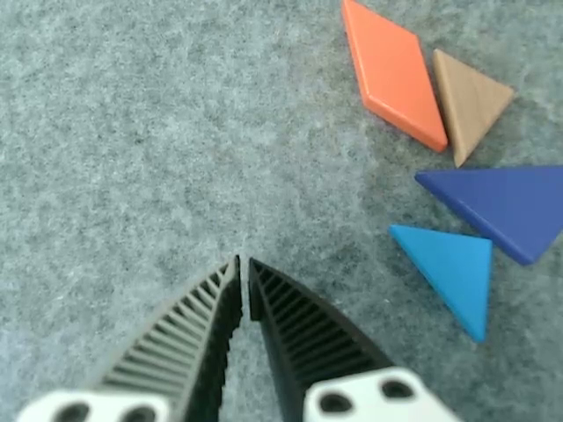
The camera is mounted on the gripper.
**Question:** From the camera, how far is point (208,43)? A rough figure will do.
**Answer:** approximately 17 cm

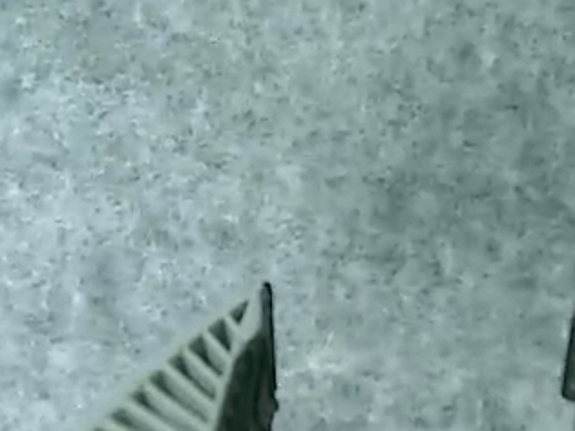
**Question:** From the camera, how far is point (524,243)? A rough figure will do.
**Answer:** approximately 15 cm

